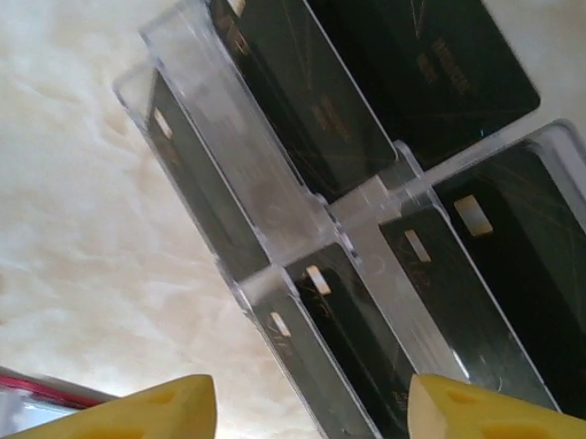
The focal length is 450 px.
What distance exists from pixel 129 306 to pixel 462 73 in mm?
180

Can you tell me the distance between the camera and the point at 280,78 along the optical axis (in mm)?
146

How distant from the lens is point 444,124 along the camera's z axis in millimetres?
122

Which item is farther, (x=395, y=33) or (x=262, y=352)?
(x=262, y=352)

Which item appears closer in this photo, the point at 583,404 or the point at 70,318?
the point at 583,404

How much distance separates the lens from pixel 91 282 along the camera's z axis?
22.1 centimetres

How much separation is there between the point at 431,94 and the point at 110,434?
0.108 meters

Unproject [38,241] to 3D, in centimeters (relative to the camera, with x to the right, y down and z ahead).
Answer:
(-12.4, 1.1, 22.2)

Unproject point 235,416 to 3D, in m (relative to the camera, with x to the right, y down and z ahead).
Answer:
(-0.027, 0.095, 0.215)

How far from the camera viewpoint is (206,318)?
0.217m

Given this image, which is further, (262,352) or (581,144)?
(262,352)

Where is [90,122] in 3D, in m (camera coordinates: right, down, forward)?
(-0.098, -0.047, 0.221)

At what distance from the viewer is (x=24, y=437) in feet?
0.224

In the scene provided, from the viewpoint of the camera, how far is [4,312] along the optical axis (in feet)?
0.732

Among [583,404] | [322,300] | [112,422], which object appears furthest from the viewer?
[322,300]

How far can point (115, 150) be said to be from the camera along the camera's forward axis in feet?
0.723

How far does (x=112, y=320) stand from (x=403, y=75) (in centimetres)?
17.5

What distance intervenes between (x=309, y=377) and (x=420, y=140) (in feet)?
0.376

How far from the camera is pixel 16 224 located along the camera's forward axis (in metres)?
0.223

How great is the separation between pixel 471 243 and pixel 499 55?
4.9cm

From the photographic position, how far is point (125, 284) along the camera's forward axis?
0.720 ft

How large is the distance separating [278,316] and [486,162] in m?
0.112

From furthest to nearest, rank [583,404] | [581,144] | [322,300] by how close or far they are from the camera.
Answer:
[322,300], [583,404], [581,144]
